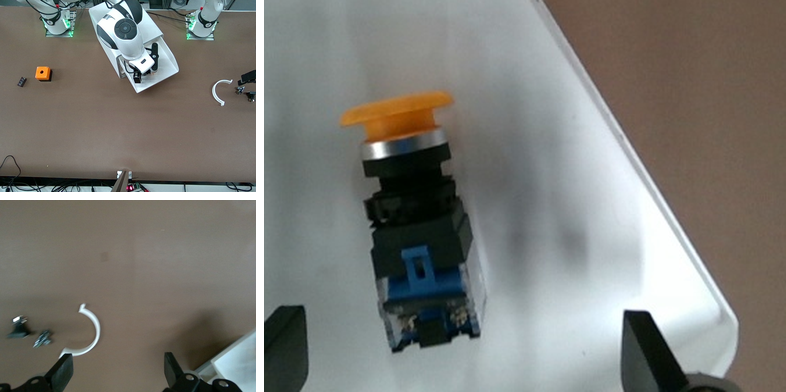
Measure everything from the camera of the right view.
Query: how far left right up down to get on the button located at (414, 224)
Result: Left: 1.8 cm; up: 2.7 cm
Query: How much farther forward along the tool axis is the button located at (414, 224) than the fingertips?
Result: Roughly 1.3 cm
